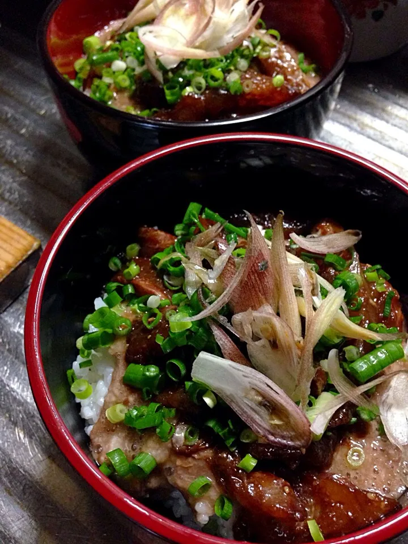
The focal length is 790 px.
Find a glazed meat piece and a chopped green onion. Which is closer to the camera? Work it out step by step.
Glazed meat piece: pixel (151, 445), depth: about 22.5 cm
Chopped green onion: pixel (225, 223), depth: about 25.6 cm
Comparison: 22.5 < 25.6
Answer: glazed meat piece
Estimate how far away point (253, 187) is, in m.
0.276
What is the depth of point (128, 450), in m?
0.228
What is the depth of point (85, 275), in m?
0.261
